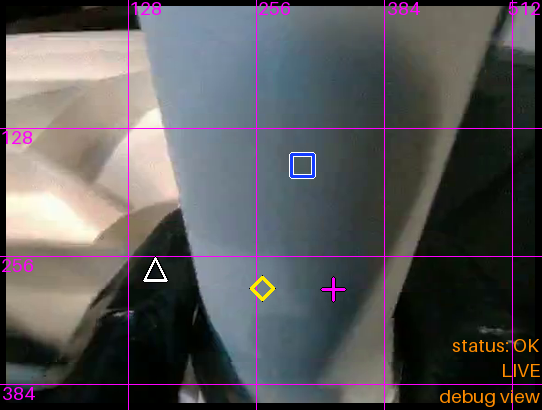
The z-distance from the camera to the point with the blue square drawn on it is 4.8 cm.
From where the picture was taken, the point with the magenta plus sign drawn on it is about 6.1 cm away.
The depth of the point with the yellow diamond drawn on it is 6.3 cm.
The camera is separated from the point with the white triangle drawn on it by 7.4 cm.
